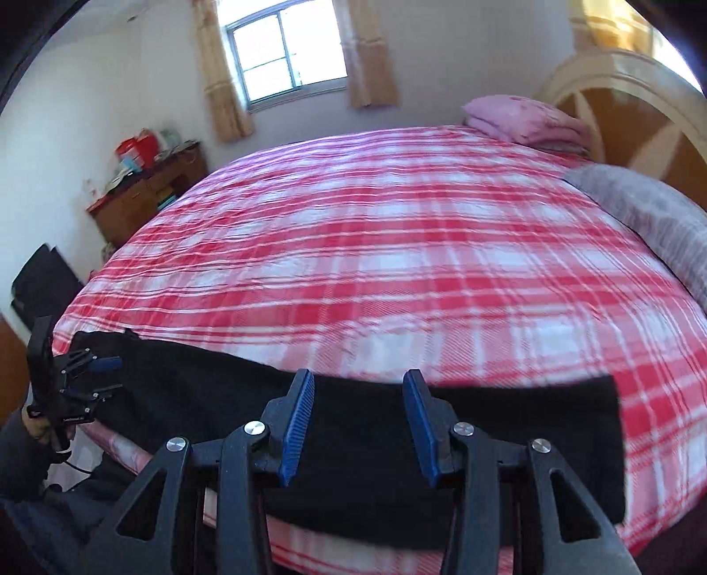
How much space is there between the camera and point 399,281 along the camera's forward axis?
13.14 inches

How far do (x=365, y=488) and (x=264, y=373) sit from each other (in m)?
0.152

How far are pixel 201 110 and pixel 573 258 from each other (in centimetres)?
297.5

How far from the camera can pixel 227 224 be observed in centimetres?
60.2

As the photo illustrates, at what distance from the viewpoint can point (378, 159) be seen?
0.775m

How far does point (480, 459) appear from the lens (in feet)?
0.208

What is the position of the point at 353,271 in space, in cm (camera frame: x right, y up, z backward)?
(-0.4, 4.6, -37.3)

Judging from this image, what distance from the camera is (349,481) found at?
6.65 inches

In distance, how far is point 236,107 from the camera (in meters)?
1.756

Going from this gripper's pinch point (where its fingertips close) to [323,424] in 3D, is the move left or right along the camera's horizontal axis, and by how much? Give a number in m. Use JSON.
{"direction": "left", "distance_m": 0.028}

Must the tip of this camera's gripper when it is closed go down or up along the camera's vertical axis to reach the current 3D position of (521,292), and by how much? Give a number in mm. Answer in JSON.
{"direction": "up", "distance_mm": 51}

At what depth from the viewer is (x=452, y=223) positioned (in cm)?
42.8

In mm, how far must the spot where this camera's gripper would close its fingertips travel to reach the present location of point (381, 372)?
110

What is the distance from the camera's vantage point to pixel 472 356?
0.722 feet

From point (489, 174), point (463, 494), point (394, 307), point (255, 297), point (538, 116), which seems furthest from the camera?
point (538, 116)

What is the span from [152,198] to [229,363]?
2.223 metres

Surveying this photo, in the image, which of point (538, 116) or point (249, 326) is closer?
point (249, 326)

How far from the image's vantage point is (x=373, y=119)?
6.030 feet

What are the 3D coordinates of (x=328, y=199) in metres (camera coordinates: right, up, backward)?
(-0.064, 0.236, -0.575)

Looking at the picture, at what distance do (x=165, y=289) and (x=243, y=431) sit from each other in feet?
1.679

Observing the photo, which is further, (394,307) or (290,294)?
(290,294)

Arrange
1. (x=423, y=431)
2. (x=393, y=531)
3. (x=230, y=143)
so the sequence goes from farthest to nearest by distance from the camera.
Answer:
(x=230, y=143) → (x=393, y=531) → (x=423, y=431)

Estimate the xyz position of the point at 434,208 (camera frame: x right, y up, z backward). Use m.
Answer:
(0.147, 0.182, -0.475)

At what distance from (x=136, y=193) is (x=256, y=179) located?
1.513m

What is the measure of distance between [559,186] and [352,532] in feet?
2.520

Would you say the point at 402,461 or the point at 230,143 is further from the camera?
the point at 230,143

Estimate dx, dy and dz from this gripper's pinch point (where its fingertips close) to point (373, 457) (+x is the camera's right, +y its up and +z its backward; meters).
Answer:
(0.011, -0.077, -0.050)
